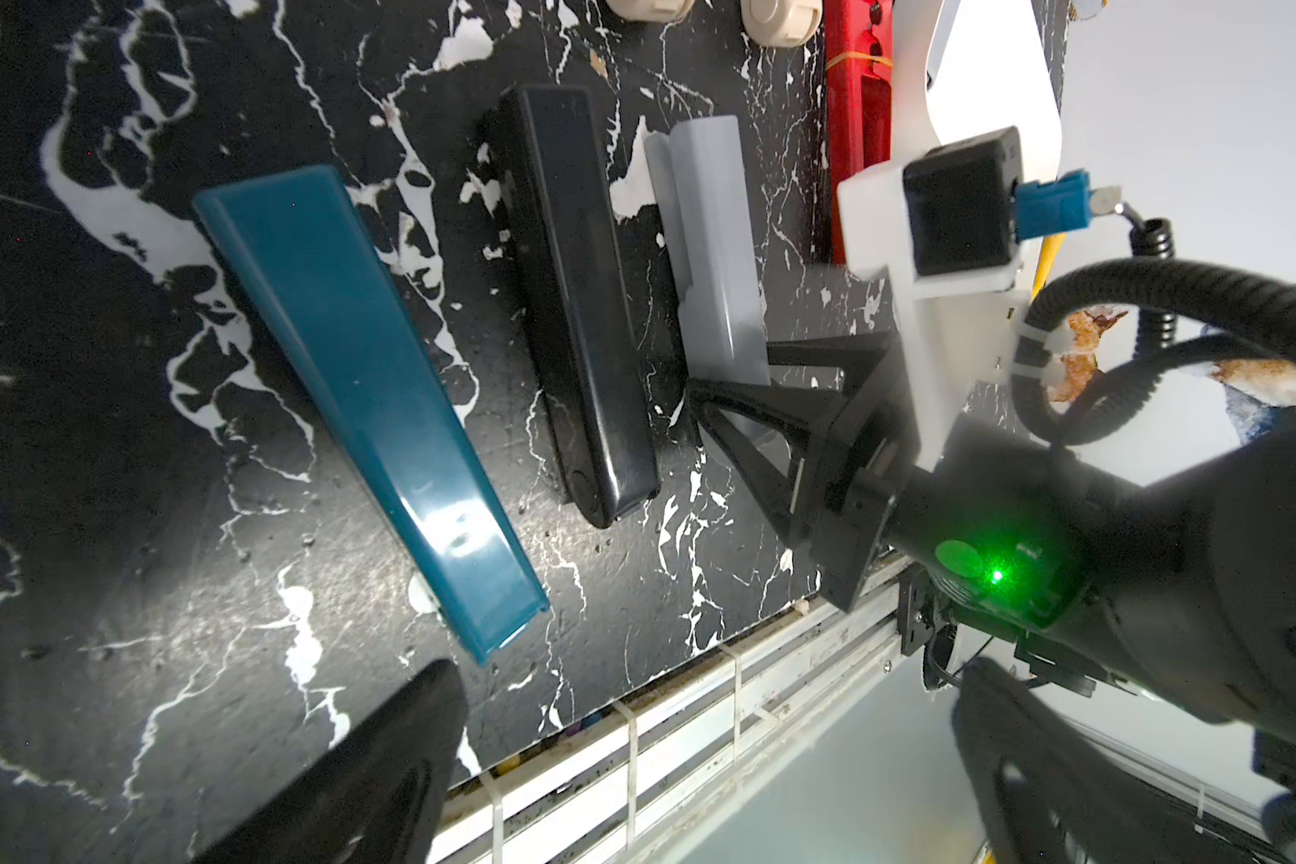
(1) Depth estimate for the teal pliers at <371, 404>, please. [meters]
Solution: Somewhere near 0.125 m.
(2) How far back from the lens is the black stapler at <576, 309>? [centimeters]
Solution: Maybe 16.2 cm.
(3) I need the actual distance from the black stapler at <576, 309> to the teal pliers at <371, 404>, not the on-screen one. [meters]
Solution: Somewhere around 0.061 m.
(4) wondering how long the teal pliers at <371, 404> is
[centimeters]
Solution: That's around 12.9 cm.
